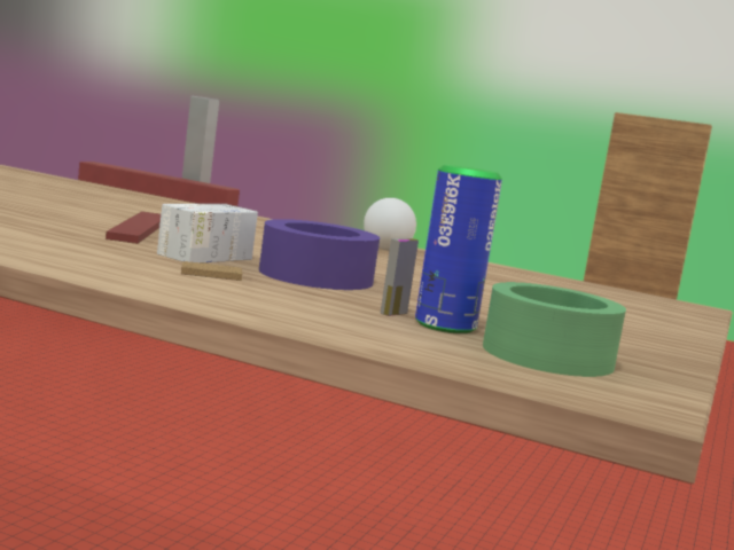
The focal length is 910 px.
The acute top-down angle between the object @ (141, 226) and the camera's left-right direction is 87°.
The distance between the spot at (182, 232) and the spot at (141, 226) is 0.15 m.
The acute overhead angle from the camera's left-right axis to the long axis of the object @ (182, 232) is 55°.
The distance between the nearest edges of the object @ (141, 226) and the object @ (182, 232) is 0.05 m.
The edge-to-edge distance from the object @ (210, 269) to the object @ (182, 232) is 0.03 m.
